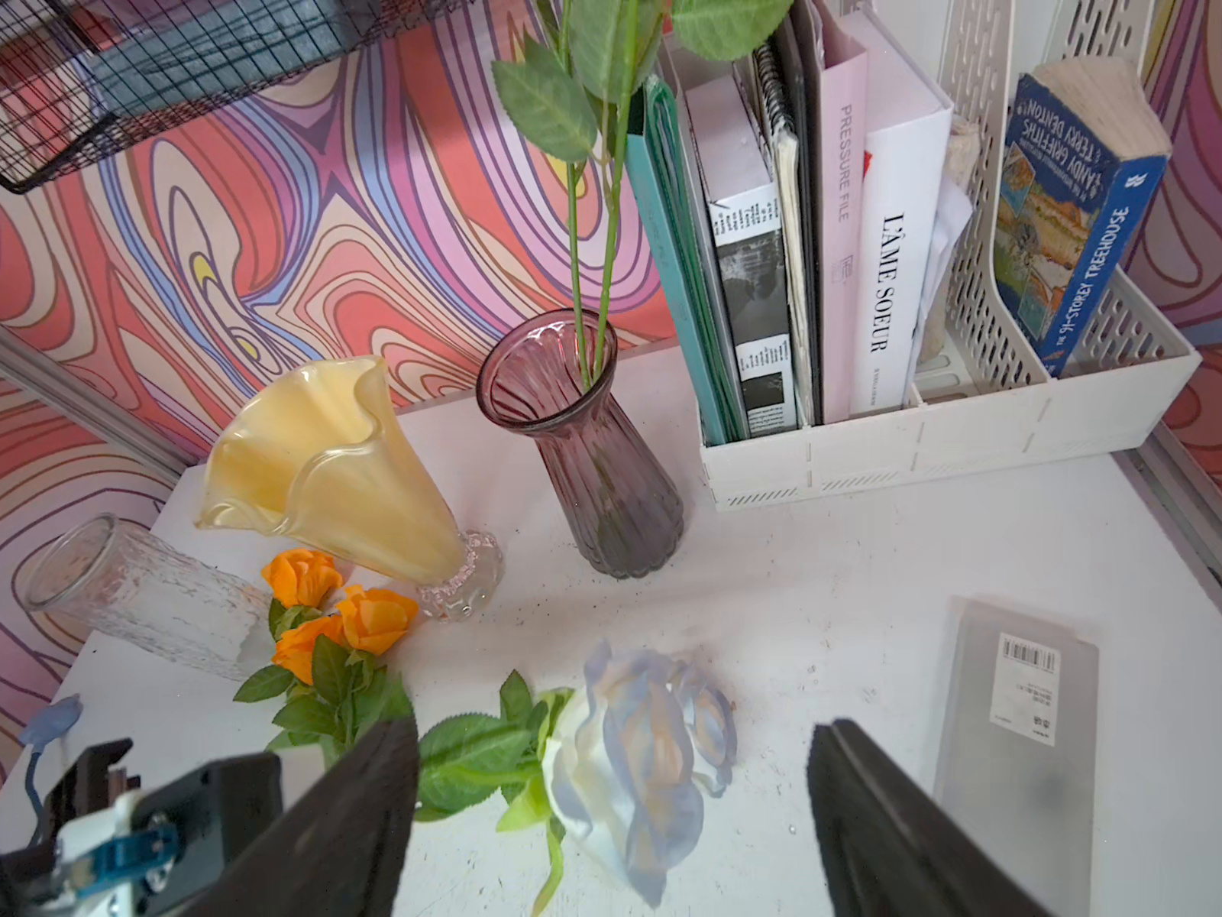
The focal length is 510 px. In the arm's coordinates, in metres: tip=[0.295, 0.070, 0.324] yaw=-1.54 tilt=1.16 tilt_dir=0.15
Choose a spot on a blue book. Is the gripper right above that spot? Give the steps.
Blue book: pixel (1087, 150)
Going straight down, the gripper lands at: (759, 862)
Gap right in the picture ≈ 0.269 m
Gap up in the picture ≈ 0.321 m
Picture right, in the arm's axes = (cos(yaw), sin(yaw)) = (cos(-1.54), sin(-1.54)) = (0.031, -1.000)
Picture up, in the arm's axes = (-sin(yaw), cos(yaw)) = (1.000, 0.031)
Move = gap right · picture right + gap up · picture up = 0.269 · (0.031, -1.000) + 0.321 · (1.000, 0.031) = (0.329, -0.259) m
Target = tip + move = (0.295, 0.070) + (0.329, -0.259) = (0.624, -0.189) m
Distance to move = √(0.329² + (-0.259)²) = 0.419 m
Lined up (within 0.02 m)? 0.419 ≥ 0.02, so no
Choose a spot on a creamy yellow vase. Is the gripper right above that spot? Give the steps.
Creamy yellow vase: pixel (314, 472)
Going straight down, the gripper lands at: (759, 862)
Gap right in the picture ≈ -0.229 m
Gap up in the picture ≈ 0.175 m
Picture right, in the arm's axes = (cos(yaw), sin(yaw)) = (cos(-1.54), sin(-1.54)) = (0.031, -1.000)
Picture up, in the arm's axes = (-sin(yaw), cos(yaw)) = (1.000, 0.031)
Move = gap right · picture right + gap up · picture up = -0.229 · (0.031, -1.000) + 0.175 · (1.000, 0.031) = (0.168, 0.234) m
Target = tip + move = (0.295, 0.070) + (0.168, 0.234) = (0.463, 0.304) m
Distance to move = √(0.168² + 0.234²) = 0.288 m
Lined up (within 0.02 m)? 0.288 ≥ 0.02, so no
